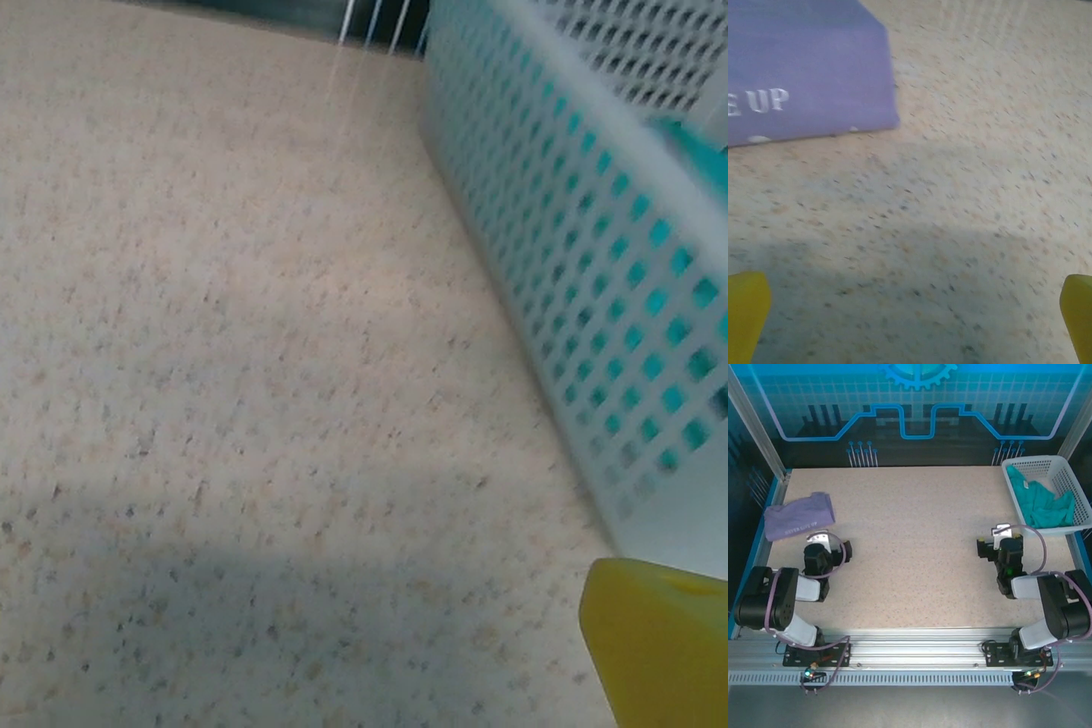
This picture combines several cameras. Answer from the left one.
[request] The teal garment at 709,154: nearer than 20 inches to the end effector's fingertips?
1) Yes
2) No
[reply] 1
